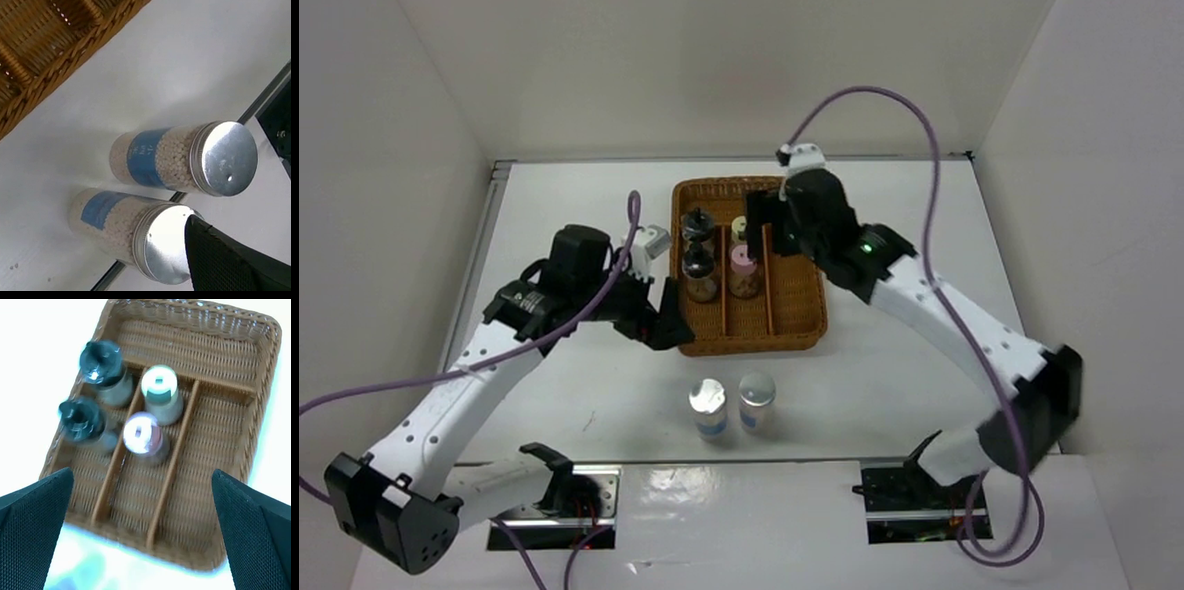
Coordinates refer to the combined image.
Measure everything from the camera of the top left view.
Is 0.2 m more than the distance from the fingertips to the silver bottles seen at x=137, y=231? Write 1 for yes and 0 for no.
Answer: 1
